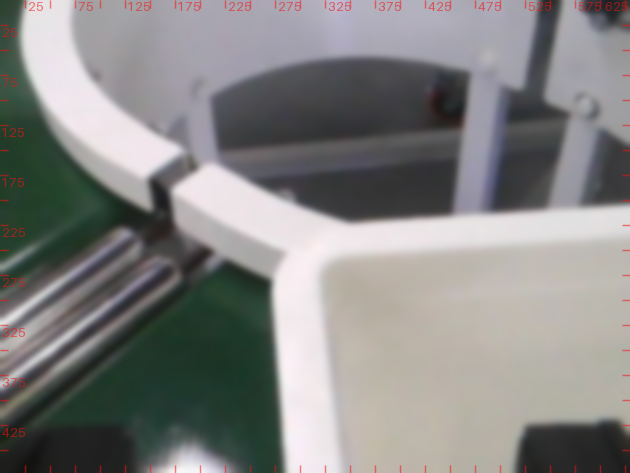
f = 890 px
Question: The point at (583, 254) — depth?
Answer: 27.6 cm

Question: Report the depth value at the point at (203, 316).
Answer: 54.9 cm

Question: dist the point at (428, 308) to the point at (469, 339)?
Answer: 2.2 cm

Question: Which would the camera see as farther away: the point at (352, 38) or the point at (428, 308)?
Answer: the point at (352, 38)

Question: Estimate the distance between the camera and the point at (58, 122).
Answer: 63.3 cm

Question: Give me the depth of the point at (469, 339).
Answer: 29.7 cm

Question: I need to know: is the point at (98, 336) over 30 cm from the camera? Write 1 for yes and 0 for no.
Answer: 1

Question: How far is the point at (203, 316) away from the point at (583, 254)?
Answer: 31.5 cm

